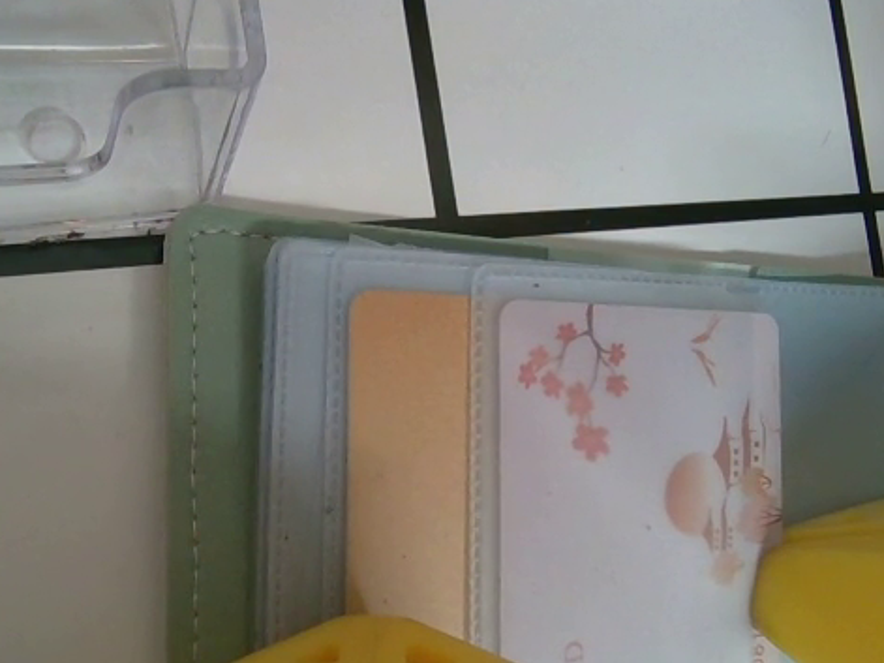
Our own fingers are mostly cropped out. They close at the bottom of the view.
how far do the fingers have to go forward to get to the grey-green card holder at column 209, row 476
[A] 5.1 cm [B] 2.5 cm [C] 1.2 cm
C
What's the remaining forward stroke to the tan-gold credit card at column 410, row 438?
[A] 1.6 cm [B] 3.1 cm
A
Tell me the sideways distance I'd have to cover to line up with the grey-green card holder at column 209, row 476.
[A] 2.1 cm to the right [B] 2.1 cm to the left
B
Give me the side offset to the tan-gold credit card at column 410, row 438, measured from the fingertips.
0.5 cm to the right
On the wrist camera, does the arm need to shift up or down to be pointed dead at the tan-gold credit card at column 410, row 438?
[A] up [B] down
A
